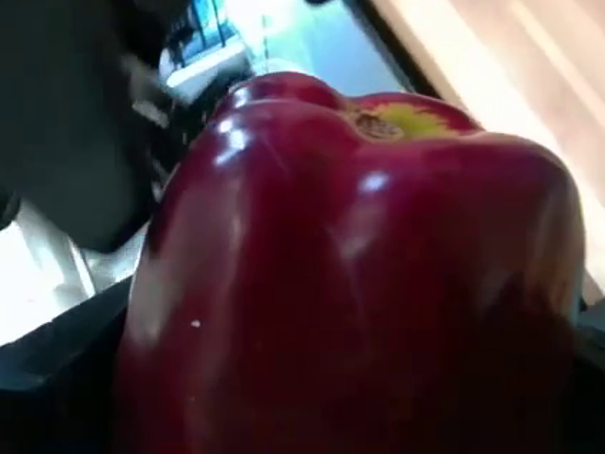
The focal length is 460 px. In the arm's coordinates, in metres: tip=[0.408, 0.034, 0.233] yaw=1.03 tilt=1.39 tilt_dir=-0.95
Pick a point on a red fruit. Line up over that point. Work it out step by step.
Red fruit: pixel (352, 268)
Where the gripper would land: right of the picture
Gap right in the picture ≈ -0.003 m
Gap up in the picture ≈ 0.052 m
Picture right, in the arm's axes = (cos(yaw), sin(yaw)) = (cos(1.03), sin(1.03)) = (0.515, 0.857)
Picture up, in the arm's axes = (-sin(yaw), cos(yaw)) = (-0.857, 0.515)
Move = gap right * picture right + gap up * picture up = -0.003 * (0.515, 0.857) + 0.052 * (-0.857, 0.515) = (-0.046, 0.024) m
Target = tip + move = (0.408, 0.034) + (-0.046, 0.024) = (0.362, 0.058) m
Length of the move = sqrt((-0.046)^2 + 0.024^2) = 0.052 m
Lined up already (within 0.02 m)? 0.052 >= 0.02, so no
